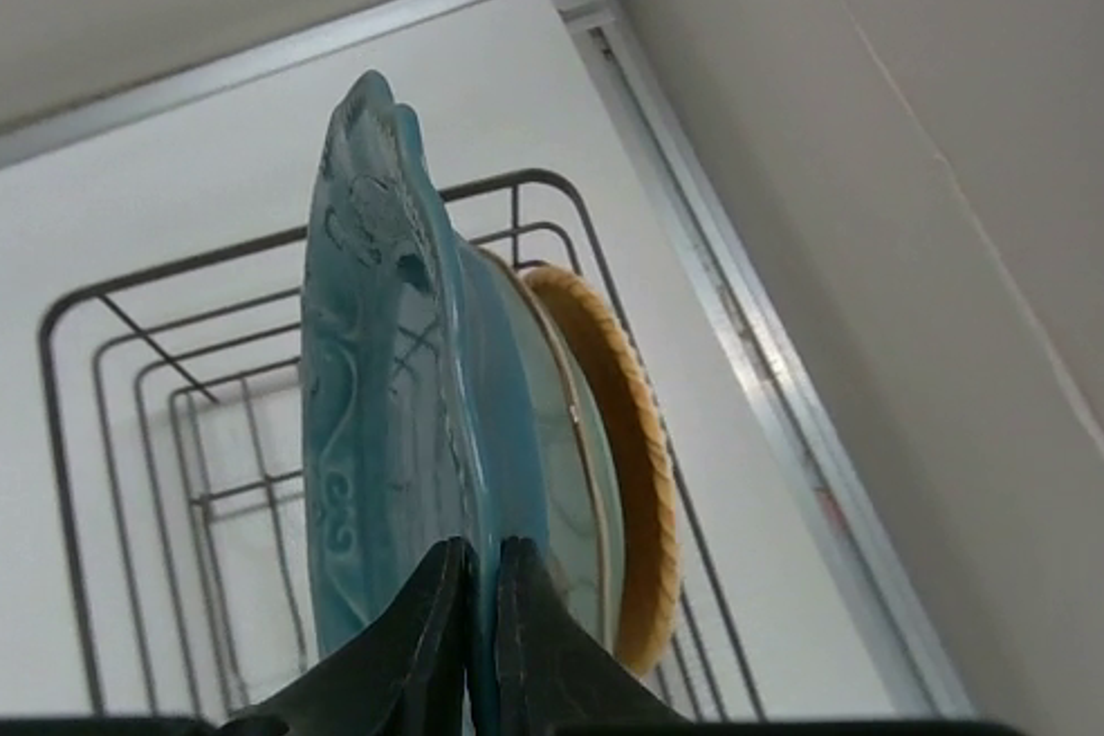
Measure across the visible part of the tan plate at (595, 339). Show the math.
Actual span ≈ 14.2 cm
Edges: (573, 274), (665, 649)
Apparent span = sqrt((665 - 573)^2 + (649 - 274)^2) = 386 px
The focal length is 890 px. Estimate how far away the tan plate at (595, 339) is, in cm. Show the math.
Distance from the camera = focal length * actual span / apparent span = 890 * 14.2 / 386 = 32.7 cm
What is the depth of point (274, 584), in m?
0.466
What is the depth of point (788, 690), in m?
0.454
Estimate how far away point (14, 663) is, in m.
0.456
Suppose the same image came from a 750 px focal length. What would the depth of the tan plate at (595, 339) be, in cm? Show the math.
Distance from the camera = focal length * actual span / apparent span = 750 * 14.2 / 386 = 27.6 cm
